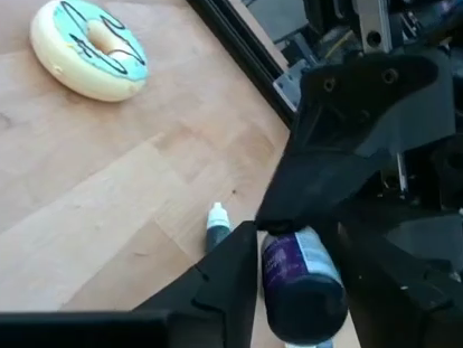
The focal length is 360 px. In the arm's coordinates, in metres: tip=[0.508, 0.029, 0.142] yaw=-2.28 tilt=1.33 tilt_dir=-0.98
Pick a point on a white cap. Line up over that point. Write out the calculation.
White cap: pixel (217, 215)
Going straight down, the gripper lands at: (297, 233)
Error right in the image: about 0.059 m, after correcting for the viewing angle (in raw pixels, the point is left of the landing spot)
Error up in the image: about 0.120 m
Image right, in the arm's axes = (cos(yaw), sin(yaw)) = (cos(-2.28), sin(-2.28)) = (-0.651, -0.759)
Image up, in the arm's axes = (-sin(yaw), cos(yaw)) = (0.759, -0.651)
Move = error right * image right + error up * image up = 0.059 * (-0.651, -0.759) + 0.120 * (0.759, -0.651) = (0.053, -0.123) m
Target = tip + move = (0.508, 0.029) + (0.053, -0.123) = (0.561, -0.094) m
Length of the move = sqrt(0.053^2 + (-0.123)^2) = 0.134 m
Lined up already (within 0.02 m)? 0.134 >= 0.02, so no
